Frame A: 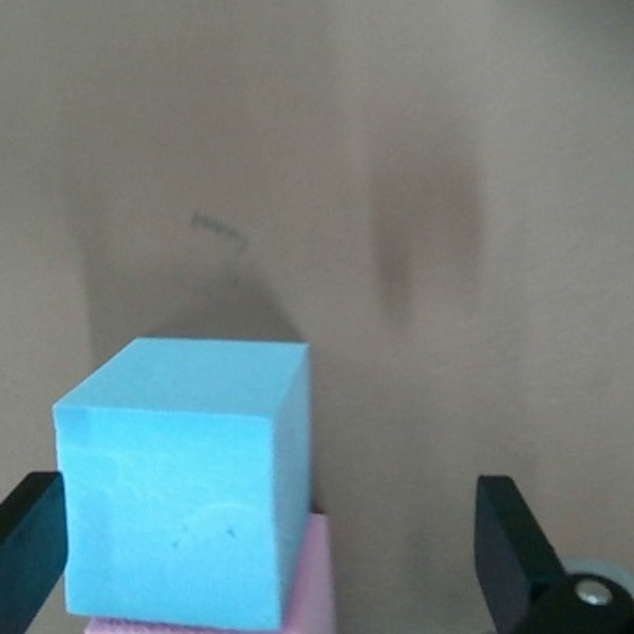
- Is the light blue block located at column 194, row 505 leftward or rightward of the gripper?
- left
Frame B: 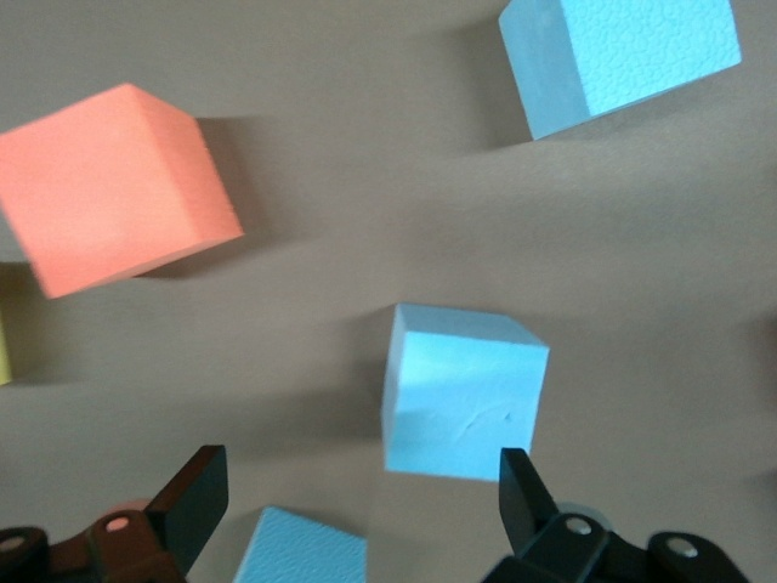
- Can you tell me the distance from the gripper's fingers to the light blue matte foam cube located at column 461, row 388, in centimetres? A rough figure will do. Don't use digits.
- six centimetres
